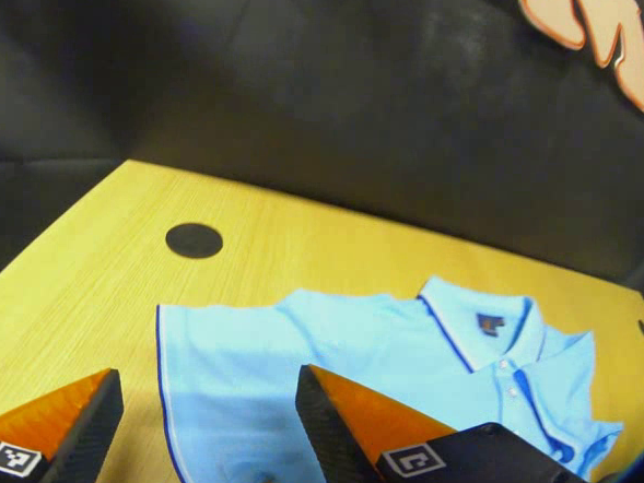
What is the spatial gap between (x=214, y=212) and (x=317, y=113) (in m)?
0.160

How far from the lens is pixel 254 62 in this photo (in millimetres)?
299

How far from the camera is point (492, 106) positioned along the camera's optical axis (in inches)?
13.08

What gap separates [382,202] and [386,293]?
0.151m

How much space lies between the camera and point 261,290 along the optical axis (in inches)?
10.73

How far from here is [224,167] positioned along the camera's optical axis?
39.1 cm

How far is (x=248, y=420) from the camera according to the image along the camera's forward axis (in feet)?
0.582

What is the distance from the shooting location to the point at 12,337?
0.150 metres

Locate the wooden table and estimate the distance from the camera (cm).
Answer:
(84, 302), 20.0 cm

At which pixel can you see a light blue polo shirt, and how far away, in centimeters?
(389,357), 26.5 centimeters

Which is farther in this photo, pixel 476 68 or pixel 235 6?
pixel 476 68

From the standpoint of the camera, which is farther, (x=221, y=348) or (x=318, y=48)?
(x=318, y=48)

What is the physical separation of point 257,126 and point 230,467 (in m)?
0.347

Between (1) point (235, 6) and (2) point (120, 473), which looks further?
(1) point (235, 6)

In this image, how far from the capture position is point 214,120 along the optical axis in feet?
1.131

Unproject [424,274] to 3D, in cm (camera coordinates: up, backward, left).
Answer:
(-4.1, -37.1, -11.4)

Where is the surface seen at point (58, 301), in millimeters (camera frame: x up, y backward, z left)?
(-51, -190, 180)

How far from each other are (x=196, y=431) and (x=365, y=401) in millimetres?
104

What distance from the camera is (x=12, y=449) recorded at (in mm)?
49
